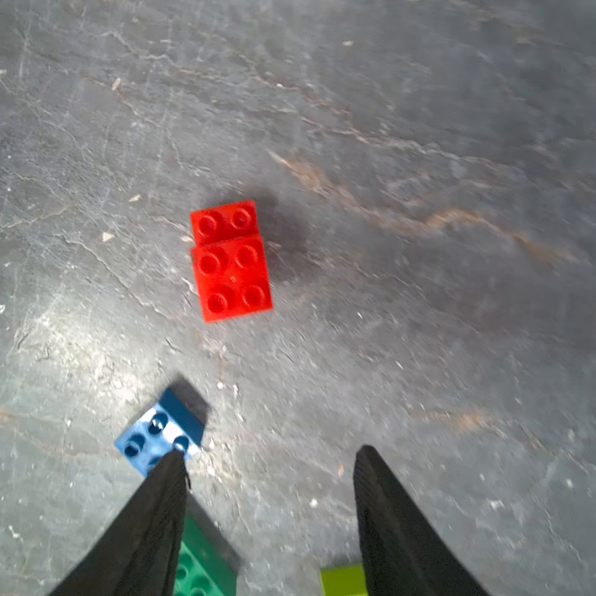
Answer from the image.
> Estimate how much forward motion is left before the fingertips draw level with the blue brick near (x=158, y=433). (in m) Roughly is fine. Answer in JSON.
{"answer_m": 0.06}
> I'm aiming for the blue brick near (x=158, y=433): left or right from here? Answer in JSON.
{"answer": "left"}
